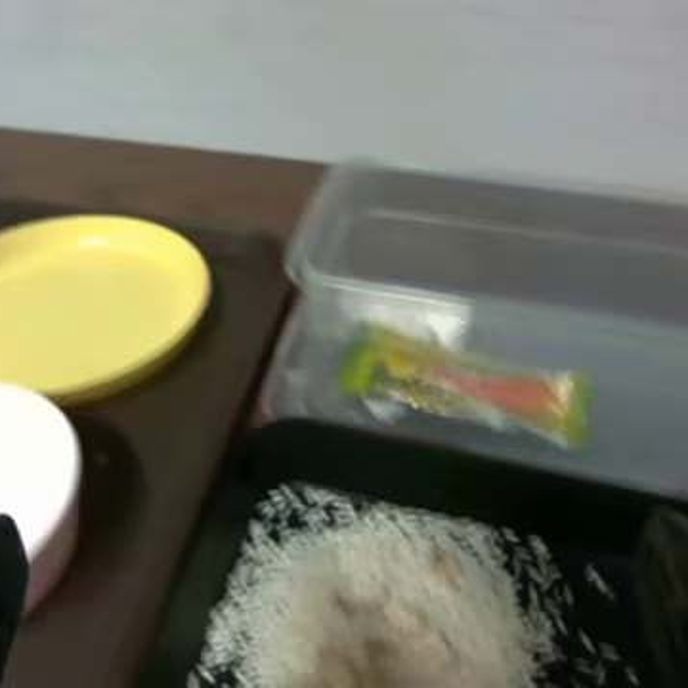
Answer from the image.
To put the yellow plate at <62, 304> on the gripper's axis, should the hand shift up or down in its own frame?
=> Move down.
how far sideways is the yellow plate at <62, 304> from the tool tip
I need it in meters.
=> 0.171 m to the left, roughly.
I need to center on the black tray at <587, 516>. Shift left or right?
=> The black tray at <587, 516>? right.
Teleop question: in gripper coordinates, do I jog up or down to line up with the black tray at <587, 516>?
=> Shift down.
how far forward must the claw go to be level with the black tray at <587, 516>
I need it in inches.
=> Approximately 5.6 in.
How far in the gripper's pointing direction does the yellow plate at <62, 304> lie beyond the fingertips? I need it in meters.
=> The yellow plate at <62, 304> is 0.308 m ahead.
